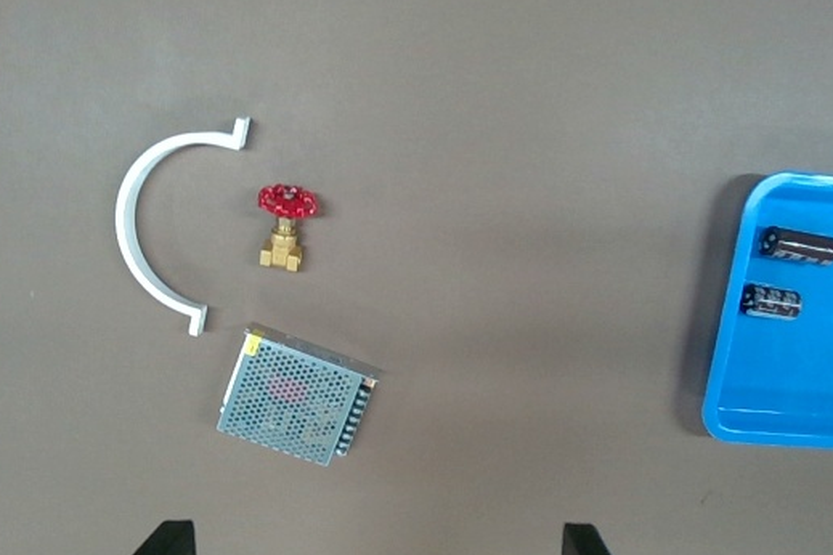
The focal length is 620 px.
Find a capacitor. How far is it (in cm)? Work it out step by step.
Location: (771, 302)
Opposite edges: (742, 298), (801, 306)
Size in pixels = sqrt((801 - 742)^2 + (306 - 298)^2) = 60 px
True size ≈ 5.5 cm
Distance = focal length * true size / size in pixels = 620 * 5.5 / 60 = 56.8 cm
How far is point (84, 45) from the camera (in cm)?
52.6
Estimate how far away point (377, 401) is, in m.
0.618
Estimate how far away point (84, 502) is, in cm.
62.7
